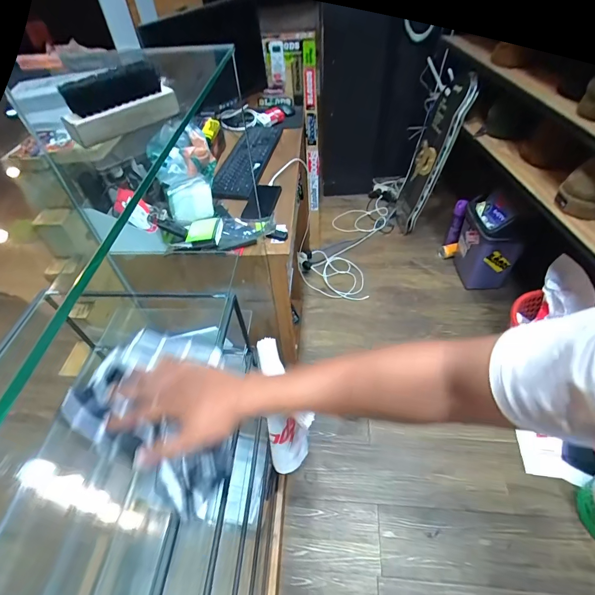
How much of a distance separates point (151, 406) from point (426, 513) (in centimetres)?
105.7

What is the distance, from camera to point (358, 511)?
1122mm

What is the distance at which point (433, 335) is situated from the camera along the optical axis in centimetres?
154.8

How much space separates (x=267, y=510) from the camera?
1001 millimetres

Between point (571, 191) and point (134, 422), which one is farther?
point (571, 191)

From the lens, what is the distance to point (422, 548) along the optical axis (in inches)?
41.07

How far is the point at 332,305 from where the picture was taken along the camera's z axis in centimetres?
168.3

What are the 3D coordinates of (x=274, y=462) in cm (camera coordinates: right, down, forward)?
(-6.3, 46.1, 96.7)

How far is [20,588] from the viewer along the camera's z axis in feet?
3.292

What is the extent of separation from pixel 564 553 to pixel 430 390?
112.7 cm

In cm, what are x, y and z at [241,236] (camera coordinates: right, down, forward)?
(-13.3, -14.4, 82.2)

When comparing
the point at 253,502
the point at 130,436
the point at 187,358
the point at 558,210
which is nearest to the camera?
the point at 130,436

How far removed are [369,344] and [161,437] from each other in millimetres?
1247

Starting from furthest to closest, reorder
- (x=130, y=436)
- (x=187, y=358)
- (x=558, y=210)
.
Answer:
(x=558, y=210)
(x=187, y=358)
(x=130, y=436)

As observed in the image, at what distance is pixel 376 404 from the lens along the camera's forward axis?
382mm

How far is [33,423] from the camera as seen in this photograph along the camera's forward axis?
1404 mm

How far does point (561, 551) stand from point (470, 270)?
1067 millimetres

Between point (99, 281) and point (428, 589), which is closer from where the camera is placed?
point (99, 281)

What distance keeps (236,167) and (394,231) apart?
4.024 feet

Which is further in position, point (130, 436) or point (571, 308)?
point (571, 308)

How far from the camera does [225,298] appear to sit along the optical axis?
1.884 feet

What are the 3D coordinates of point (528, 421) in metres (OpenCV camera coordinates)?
(0.186, 0.100, 0.279)

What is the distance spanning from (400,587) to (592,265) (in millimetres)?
1203
